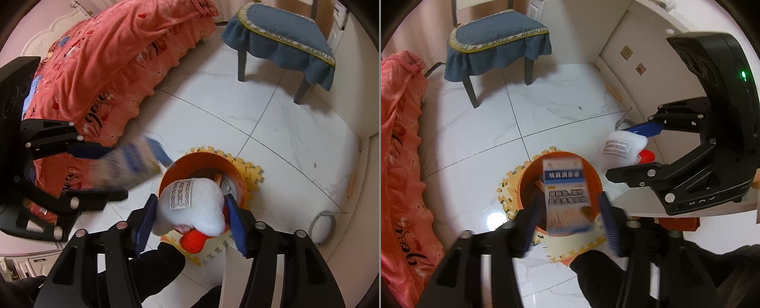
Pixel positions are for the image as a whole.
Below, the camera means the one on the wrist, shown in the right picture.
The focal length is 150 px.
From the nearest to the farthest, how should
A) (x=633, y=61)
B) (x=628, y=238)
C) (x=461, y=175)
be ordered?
(x=628, y=238), (x=461, y=175), (x=633, y=61)

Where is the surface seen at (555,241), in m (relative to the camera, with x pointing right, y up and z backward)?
(-0.052, -0.333, -0.547)

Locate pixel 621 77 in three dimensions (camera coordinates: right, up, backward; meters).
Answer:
(0.377, 0.616, -0.870)

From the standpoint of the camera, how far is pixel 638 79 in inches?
29.45

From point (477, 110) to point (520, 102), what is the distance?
25.9cm

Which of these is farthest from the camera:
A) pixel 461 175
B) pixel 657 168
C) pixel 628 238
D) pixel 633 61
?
pixel 633 61

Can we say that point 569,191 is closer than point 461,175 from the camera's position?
Yes

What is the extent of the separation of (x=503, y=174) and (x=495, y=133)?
0.23 metres

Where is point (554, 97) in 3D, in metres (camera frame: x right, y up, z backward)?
(-0.085, 0.396, -0.819)

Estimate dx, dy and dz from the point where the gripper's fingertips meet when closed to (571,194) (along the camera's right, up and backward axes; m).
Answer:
(0.002, 0.011, 0.026)

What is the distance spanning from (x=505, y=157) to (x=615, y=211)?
0.66m

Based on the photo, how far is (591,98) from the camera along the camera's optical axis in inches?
35.07

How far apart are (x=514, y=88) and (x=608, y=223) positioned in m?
0.91

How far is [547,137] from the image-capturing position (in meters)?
0.74

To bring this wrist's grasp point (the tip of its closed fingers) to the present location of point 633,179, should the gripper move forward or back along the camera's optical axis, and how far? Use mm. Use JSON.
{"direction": "back", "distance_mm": 22}

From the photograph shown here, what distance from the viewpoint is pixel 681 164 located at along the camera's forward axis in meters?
0.08

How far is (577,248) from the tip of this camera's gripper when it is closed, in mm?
551

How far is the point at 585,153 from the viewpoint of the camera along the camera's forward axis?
765mm

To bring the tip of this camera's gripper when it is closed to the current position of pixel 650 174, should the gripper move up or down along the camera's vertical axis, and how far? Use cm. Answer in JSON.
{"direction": "up", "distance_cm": 2.6}

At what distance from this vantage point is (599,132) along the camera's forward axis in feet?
2.72

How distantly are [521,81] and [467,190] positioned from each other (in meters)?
0.71

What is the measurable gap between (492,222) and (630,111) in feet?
3.54

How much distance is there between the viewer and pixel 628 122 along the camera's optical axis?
2.994 feet

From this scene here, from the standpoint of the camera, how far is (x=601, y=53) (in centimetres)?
90.0

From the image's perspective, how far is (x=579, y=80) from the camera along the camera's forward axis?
91.5 cm

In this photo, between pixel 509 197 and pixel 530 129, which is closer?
pixel 509 197

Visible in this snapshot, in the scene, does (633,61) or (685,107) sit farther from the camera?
(633,61)
